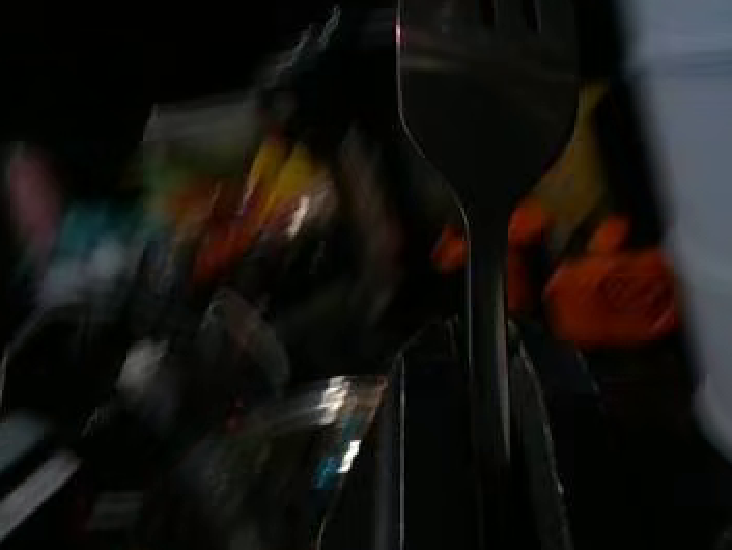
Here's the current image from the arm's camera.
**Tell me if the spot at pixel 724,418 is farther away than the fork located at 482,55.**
yes

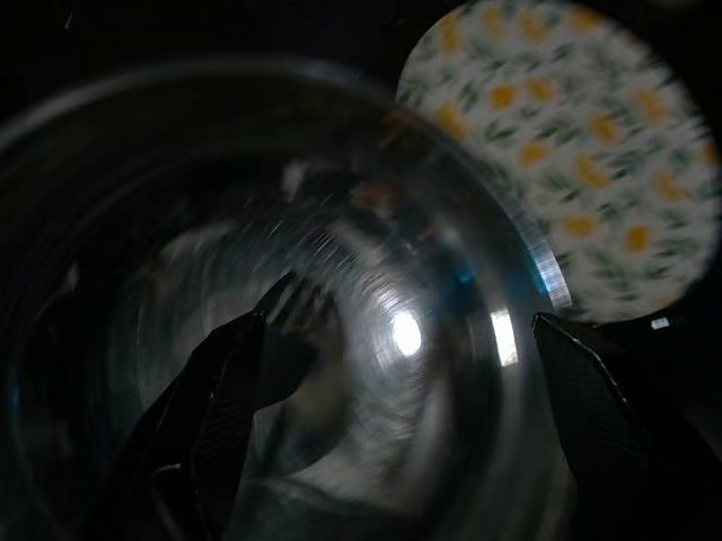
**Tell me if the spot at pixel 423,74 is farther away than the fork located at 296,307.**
yes

